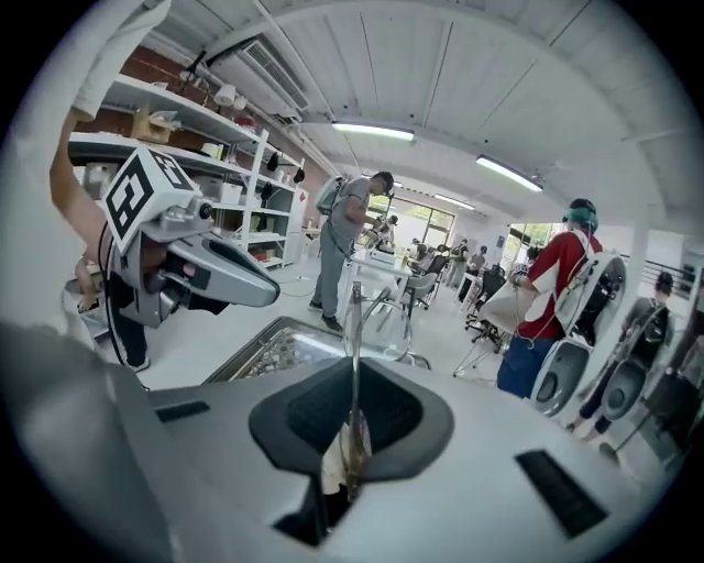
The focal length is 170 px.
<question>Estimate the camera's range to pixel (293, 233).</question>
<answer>2902mm</answer>
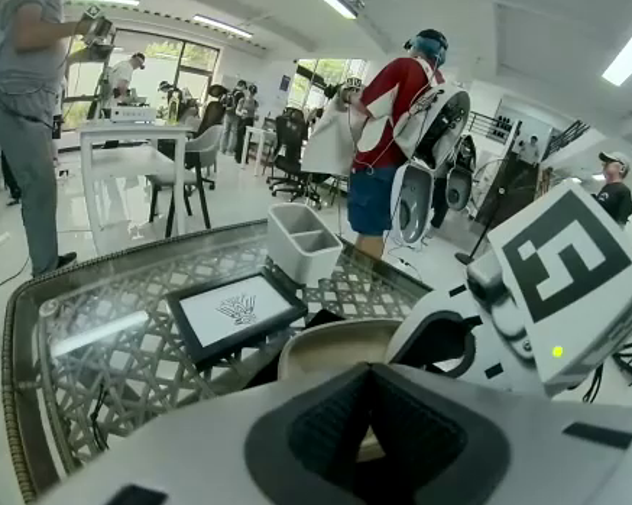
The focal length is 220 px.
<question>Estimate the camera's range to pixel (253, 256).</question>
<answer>414mm</answer>
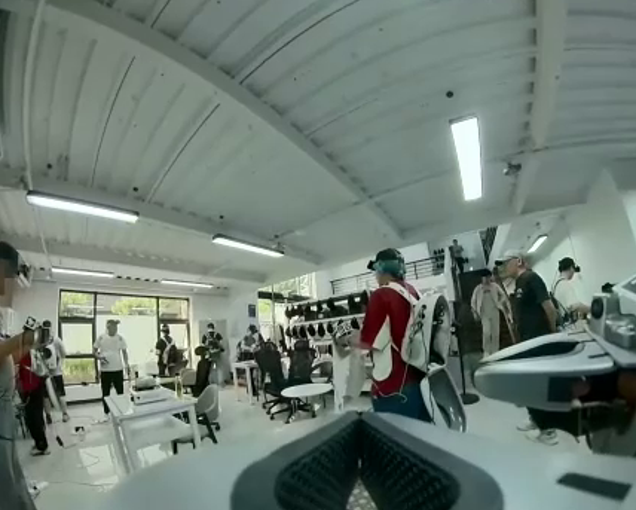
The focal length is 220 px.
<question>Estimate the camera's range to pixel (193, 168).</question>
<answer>2204mm</answer>
